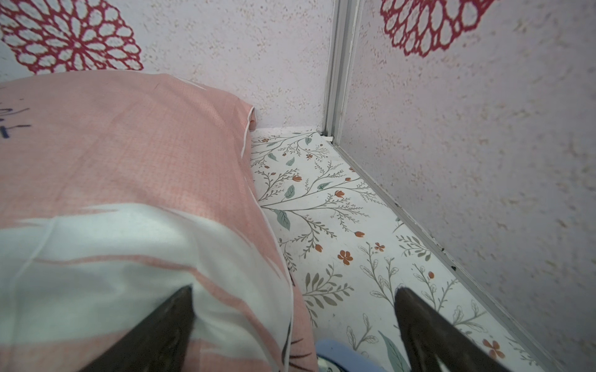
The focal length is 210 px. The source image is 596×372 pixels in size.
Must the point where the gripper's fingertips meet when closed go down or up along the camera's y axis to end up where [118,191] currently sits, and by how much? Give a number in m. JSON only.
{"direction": "up", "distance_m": 0.047}

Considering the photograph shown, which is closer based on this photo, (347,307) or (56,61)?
(347,307)

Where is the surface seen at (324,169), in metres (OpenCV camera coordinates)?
(0.053, -0.024, 0.382)

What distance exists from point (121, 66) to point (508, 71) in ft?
1.840

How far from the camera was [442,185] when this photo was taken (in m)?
0.295

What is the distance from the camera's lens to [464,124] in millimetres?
254

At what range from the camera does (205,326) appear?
0.092 m

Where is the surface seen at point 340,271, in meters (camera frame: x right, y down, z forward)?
(0.050, 0.091, 0.231)

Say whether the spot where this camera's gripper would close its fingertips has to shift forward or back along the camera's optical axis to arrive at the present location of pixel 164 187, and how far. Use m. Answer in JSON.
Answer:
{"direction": "forward", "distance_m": 0.028}

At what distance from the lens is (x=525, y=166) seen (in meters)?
0.210

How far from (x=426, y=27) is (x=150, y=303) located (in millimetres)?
389

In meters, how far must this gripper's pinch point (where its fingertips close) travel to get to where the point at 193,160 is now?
0.118

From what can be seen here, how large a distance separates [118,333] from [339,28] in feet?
1.635

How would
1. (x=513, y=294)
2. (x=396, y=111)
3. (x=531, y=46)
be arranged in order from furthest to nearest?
(x=396, y=111) → (x=513, y=294) → (x=531, y=46)

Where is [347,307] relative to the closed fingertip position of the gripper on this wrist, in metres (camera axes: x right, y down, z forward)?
(0.049, 0.061, 0.106)

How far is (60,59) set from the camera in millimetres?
355

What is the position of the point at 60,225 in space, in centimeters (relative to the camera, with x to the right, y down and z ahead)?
(-10.5, 1.8, 9.3)

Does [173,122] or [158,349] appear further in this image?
[173,122]

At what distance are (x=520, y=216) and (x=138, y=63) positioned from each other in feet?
1.951

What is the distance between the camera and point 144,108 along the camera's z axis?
19.6 cm

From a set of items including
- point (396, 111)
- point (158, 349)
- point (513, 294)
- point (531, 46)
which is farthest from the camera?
point (396, 111)

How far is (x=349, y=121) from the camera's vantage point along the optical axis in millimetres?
474

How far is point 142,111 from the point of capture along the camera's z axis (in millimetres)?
189

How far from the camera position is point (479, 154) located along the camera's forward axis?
0.245m

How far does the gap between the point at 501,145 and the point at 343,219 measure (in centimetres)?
18.9

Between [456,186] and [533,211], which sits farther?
[456,186]

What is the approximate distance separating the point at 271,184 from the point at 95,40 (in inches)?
14.77
